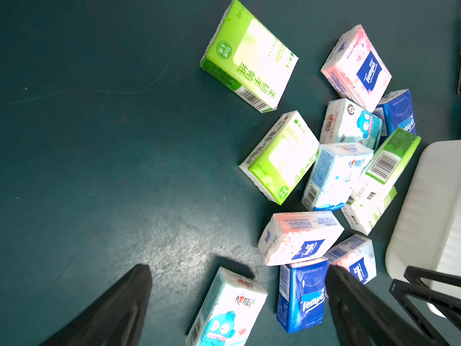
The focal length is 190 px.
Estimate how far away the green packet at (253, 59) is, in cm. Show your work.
Real size ≈ 7.0 cm
Edges: (216, 30), (286, 84)
Size in pixels = sqrt((286 - 216)^2 + (84 - 30)^2) = 88 px
Depth = focal length * real size / size in pixels = 190 * 7.0 / 88 = 15.1 cm
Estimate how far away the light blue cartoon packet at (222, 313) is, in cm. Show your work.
Real size ≈ 5.3 cm
Edges: (202, 304), (251, 328)
Size in pixels = sqrt((251 - 202)^2 + (328 - 304)^2) = 55 px
Depth = focal length * real size / size in pixels = 190 * 5.3 / 55 = 18.3 cm
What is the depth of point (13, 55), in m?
0.126
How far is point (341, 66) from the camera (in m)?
0.197
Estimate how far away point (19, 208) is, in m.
0.136
